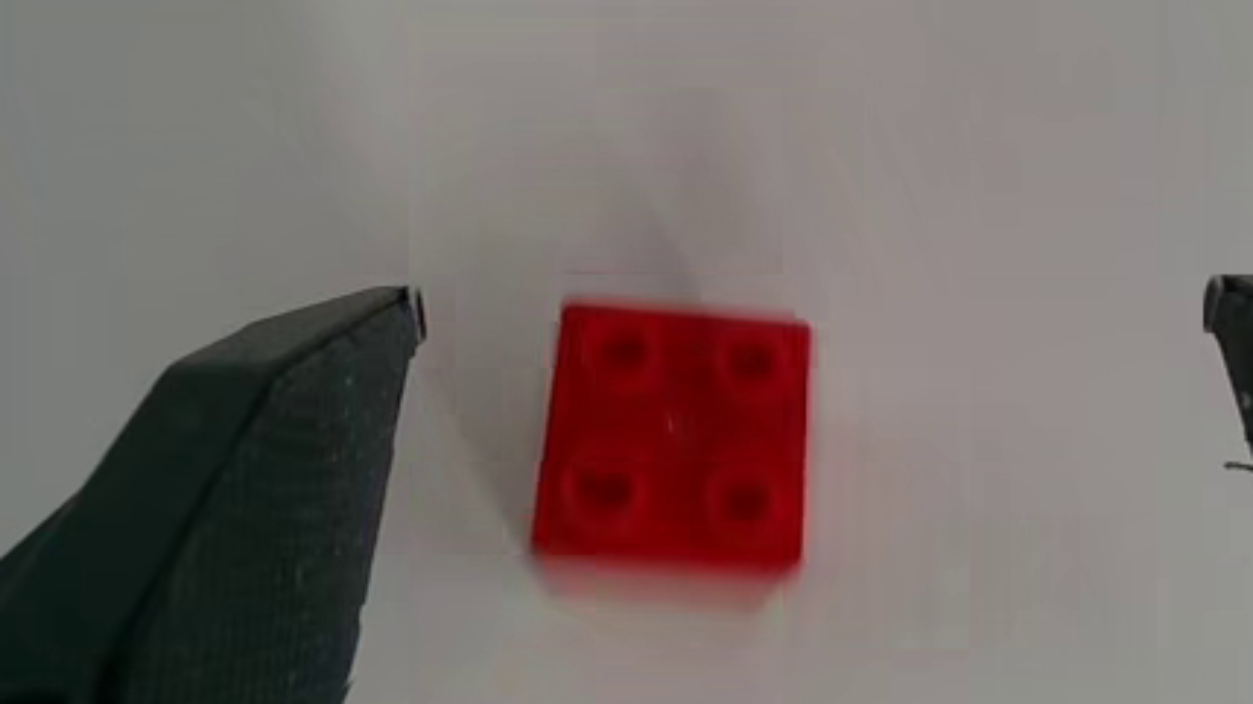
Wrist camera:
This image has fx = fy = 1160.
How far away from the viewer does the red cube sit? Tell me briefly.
The scene depth at the red cube is 132 mm.
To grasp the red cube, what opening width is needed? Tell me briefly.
For the red cube, the width is 31 mm.
